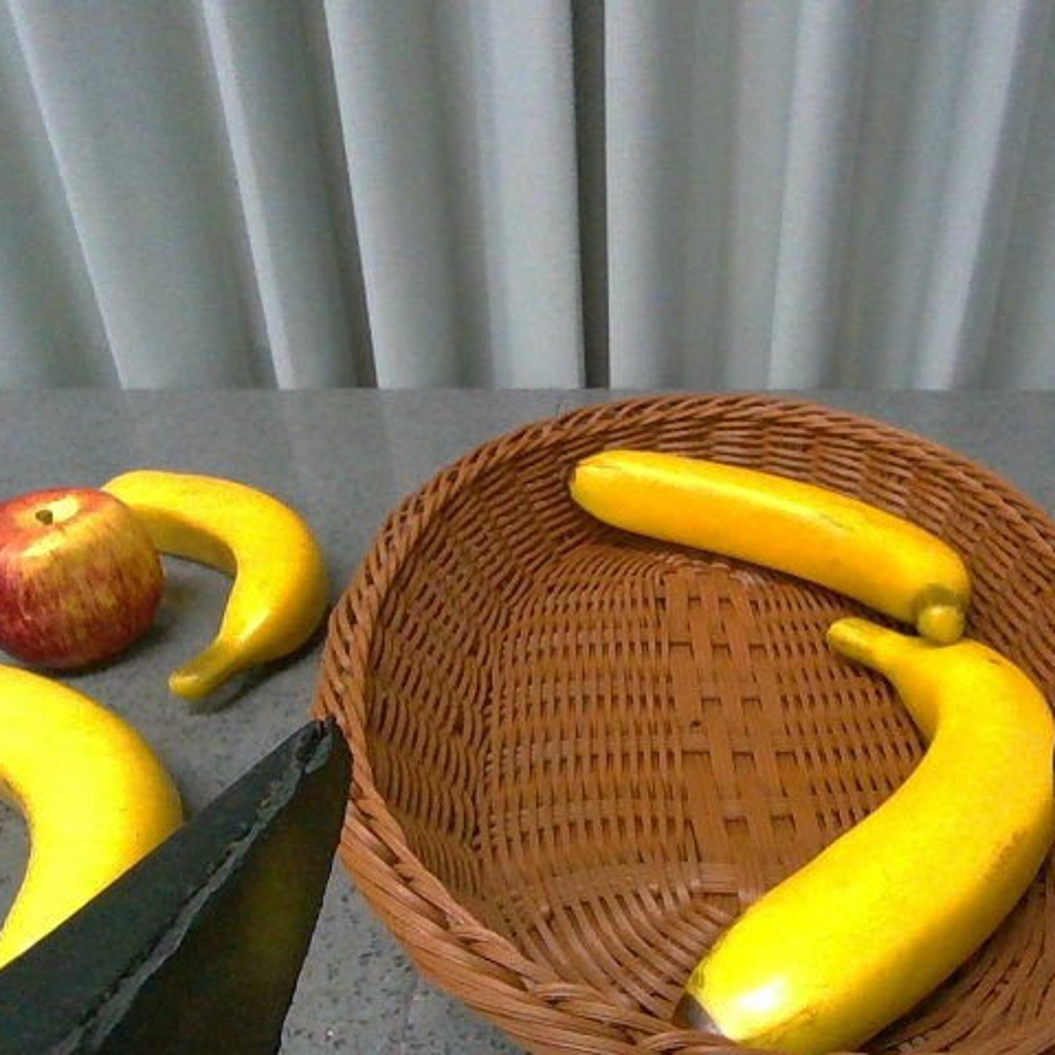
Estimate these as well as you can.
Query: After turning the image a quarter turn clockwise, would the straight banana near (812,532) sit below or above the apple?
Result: below
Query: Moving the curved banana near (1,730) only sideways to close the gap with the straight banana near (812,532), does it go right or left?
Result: right
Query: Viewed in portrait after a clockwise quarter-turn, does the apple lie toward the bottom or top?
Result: top
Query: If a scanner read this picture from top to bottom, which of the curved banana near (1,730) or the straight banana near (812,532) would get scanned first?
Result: the straight banana
